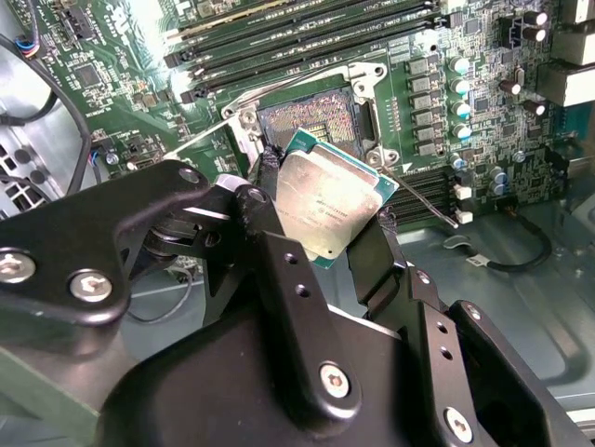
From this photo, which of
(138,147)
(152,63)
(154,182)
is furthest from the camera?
(138,147)

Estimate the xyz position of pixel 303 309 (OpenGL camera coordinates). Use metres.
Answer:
(0.001, -0.018, -0.075)

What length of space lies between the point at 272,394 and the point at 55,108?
0.260m

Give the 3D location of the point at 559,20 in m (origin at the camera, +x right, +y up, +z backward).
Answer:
(0.141, 0.108, -0.196)

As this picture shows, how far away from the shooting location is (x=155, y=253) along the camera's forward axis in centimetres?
11.0

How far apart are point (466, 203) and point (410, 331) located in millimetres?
179

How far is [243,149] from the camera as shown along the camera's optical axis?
0.750 feet

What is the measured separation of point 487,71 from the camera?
0.214 m

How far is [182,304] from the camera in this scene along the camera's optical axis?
0.280 meters

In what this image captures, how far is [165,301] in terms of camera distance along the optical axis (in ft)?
0.948

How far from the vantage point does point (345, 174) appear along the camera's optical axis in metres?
0.141

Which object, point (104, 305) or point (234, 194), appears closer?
point (104, 305)

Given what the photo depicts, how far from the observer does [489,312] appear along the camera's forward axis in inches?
8.08

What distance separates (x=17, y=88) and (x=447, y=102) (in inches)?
10.77

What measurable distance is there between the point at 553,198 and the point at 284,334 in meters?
0.267

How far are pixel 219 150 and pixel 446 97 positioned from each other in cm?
14.6

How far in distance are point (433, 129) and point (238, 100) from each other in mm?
124

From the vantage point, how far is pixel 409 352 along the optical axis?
0.086 m

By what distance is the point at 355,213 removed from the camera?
0.145 meters

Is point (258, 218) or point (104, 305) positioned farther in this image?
point (258, 218)

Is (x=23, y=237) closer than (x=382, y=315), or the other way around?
(x=23, y=237)

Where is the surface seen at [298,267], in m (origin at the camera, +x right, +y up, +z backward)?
(0.001, -0.011, -0.086)

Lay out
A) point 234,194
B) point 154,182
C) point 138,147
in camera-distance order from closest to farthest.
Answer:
point 154,182 → point 234,194 → point 138,147
